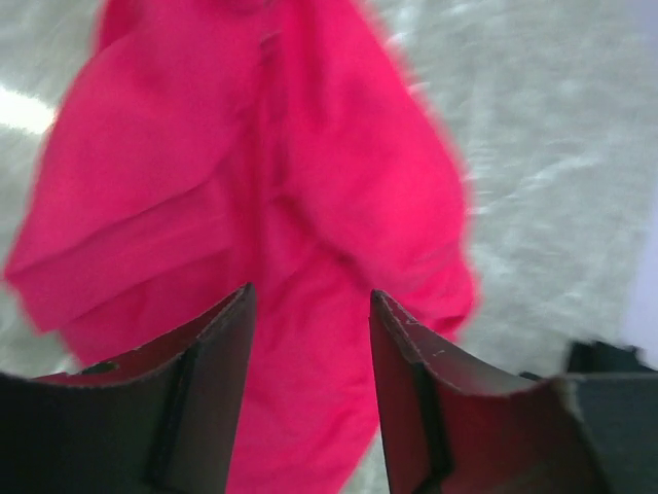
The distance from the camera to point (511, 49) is 0.397 m.
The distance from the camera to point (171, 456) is 0.070 m.
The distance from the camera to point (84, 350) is 0.213 m.
